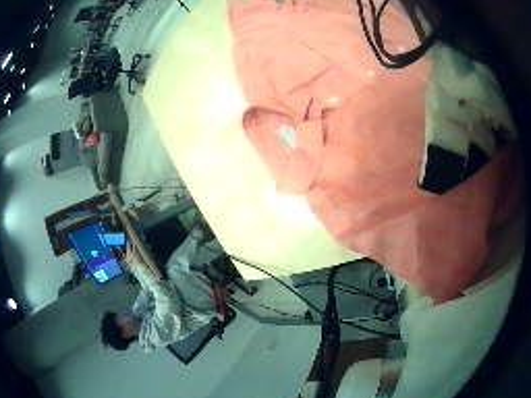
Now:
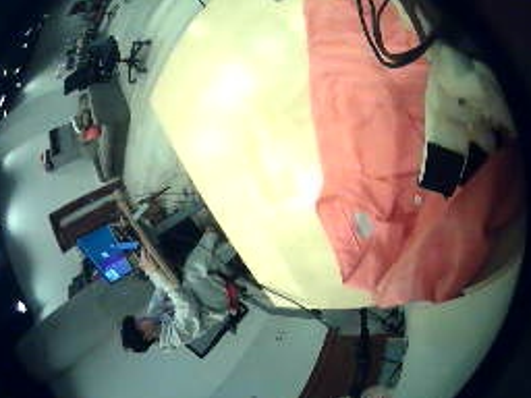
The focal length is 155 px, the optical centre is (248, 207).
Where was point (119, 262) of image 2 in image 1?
[108, 262]
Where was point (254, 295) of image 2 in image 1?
[243, 301]
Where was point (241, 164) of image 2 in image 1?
[202, 125]
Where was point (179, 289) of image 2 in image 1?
[161, 282]
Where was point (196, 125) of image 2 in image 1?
[172, 104]
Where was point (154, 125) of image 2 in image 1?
[150, 132]
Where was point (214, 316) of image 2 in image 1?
[197, 316]
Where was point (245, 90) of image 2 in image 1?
[205, 70]
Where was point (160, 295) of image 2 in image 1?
[146, 295]
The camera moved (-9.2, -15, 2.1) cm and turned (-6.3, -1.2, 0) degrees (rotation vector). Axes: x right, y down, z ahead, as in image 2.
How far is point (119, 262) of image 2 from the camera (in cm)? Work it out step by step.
Same point in image 1: (108, 262)
Lens distortion: too large to triangulate
Depth by eye ≈ 135.6 cm
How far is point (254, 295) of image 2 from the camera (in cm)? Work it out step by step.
Same point in image 1: (243, 301)
Lens distortion: too large to triangulate
Depth by eye ≈ 192.4 cm
